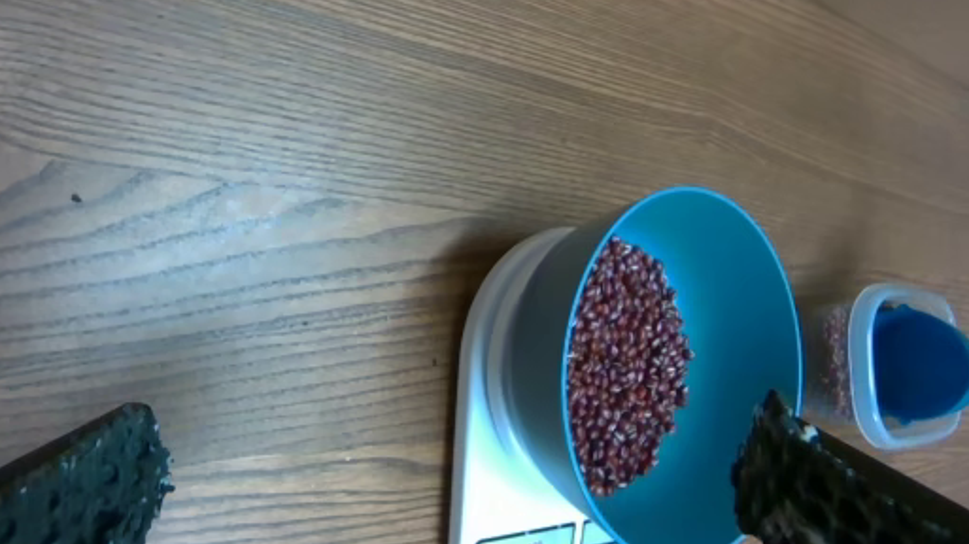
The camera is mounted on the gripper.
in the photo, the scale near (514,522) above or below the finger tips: Below.
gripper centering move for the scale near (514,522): 2.6 cm right and 20.2 cm down.
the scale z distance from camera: 31.1 cm.
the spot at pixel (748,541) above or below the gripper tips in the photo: Below.
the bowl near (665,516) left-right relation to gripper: Right.
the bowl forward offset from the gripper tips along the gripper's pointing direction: 13.4 cm.
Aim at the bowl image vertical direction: Down.
